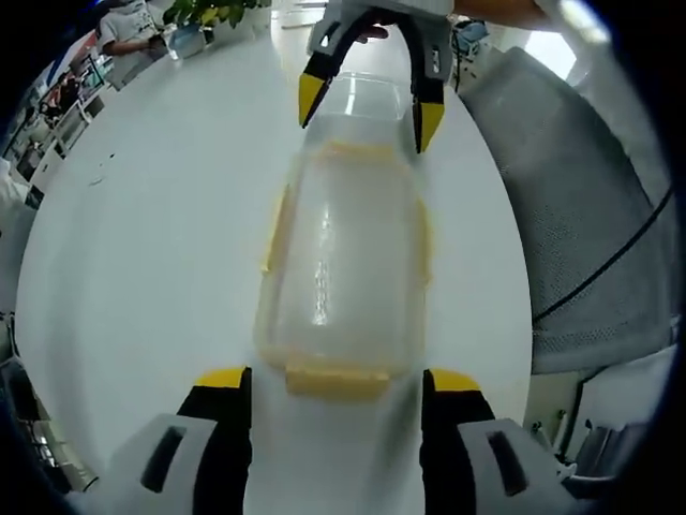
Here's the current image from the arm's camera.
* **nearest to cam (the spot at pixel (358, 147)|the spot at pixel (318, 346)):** spot at pixel (318, 346)
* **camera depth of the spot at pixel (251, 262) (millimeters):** 154
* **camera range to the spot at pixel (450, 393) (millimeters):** 80
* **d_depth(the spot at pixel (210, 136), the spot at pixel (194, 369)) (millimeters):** 74
